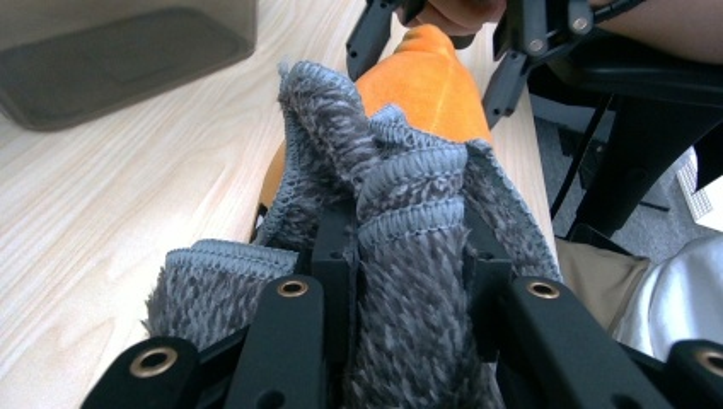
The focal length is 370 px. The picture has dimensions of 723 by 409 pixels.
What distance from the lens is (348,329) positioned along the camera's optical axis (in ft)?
0.254

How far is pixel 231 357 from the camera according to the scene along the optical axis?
66 millimetres

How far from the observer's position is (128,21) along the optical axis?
241 millimetres

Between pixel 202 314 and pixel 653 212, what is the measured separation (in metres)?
1.526

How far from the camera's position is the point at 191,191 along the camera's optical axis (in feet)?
0.772

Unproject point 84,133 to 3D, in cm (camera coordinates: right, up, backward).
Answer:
(-19.2, 4.9, -25.4)

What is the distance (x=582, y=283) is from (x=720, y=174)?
1.037 m

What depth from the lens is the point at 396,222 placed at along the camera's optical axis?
7.7 cm

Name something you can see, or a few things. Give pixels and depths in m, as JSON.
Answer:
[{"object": "toy", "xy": [430, 87], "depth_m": 0.131}]

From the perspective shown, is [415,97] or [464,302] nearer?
[464,302]

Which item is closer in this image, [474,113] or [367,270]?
[367,270]

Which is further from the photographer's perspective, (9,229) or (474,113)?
(9,229)

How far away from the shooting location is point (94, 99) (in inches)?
10.17

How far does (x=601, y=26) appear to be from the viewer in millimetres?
321

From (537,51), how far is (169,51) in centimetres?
25.5

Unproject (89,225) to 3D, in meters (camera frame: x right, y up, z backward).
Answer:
(-0.156, -0.012, -0.210)

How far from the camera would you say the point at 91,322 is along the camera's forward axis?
0.178 metres

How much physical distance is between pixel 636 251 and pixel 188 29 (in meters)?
1.301
